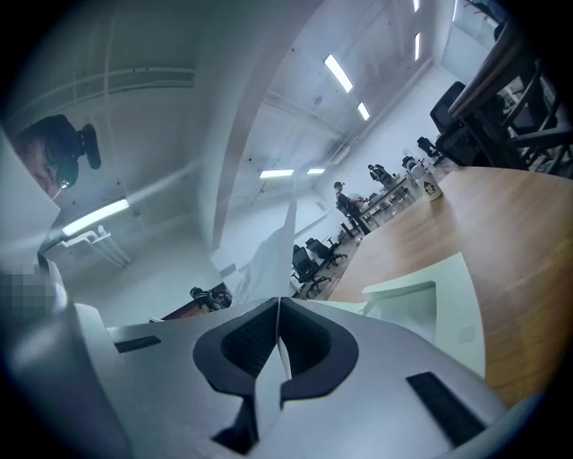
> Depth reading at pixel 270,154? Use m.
3.48m
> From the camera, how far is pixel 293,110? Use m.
2.64m
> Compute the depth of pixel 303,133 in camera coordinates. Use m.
3.48m
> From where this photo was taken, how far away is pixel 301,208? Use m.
5.26m
